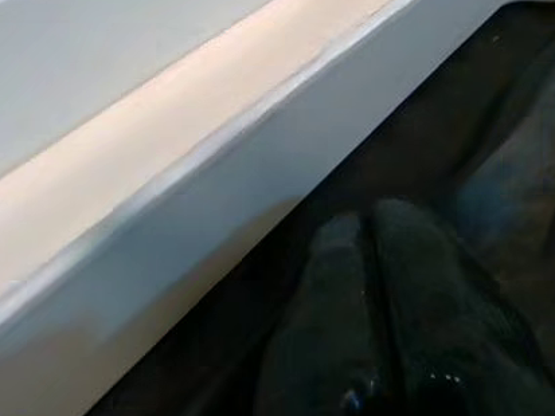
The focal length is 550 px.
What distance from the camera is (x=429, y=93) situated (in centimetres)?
16.4

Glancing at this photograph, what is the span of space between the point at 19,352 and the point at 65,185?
0.296ft

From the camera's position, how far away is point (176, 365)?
11.3 centimetres

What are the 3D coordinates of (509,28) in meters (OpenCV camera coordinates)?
(0.085, -0.065, 0.188)

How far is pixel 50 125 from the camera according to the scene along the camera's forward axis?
0.170 meters

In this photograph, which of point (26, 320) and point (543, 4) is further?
point (543, 4)

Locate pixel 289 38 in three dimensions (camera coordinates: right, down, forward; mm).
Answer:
(5, -64, 202)

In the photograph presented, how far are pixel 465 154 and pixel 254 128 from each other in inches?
2.91

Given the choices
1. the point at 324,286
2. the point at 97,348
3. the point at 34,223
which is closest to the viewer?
the point at 324,286

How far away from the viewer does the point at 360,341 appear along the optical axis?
61 millimetres

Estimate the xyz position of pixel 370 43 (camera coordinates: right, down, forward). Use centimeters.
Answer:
(2.0, -3.6, 11.4)

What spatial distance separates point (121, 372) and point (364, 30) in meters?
0.084

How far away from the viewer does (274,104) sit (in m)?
0.097

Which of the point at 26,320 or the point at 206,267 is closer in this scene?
the point at 26,320

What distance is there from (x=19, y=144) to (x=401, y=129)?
11.1 cm

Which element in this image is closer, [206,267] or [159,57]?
[206,267]

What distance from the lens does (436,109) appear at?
0.522 ft

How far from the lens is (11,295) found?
0.077m

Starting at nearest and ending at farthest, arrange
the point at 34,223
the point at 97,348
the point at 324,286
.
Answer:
1. the point at 324,286
2. the point at 97,348
3. the point at 34,223

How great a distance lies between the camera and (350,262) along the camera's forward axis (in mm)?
72

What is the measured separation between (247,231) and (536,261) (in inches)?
2.66

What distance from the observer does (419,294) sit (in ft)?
0.212

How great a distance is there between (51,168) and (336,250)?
0.396 ft
